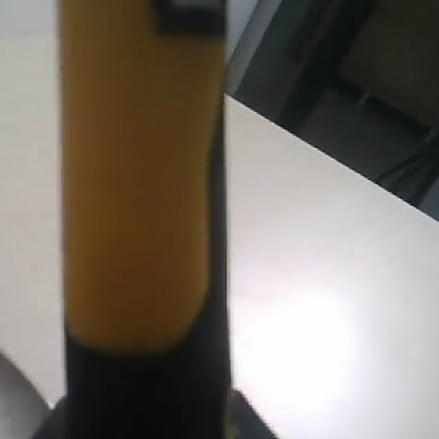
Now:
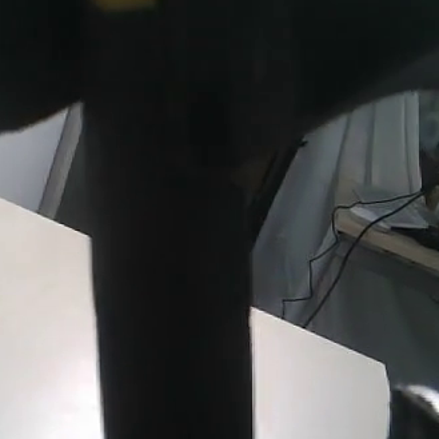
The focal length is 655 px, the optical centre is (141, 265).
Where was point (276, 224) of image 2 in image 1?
out of view
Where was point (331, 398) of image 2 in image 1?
out of view
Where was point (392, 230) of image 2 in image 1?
out of view
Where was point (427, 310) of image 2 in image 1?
out of view
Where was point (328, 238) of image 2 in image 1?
out of view
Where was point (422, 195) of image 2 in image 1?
out of view
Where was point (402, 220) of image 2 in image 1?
out of view
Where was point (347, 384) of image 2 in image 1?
out of view
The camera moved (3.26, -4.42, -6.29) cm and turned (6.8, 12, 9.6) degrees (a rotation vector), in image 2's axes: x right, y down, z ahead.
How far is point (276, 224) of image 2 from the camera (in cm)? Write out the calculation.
In image 1: out of view, so can't triangulate
Depth ≈ 191.6 cm
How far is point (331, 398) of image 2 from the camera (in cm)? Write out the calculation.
In image 1: out of view, so can't triangulate
Depth ≈ 70.6 cm
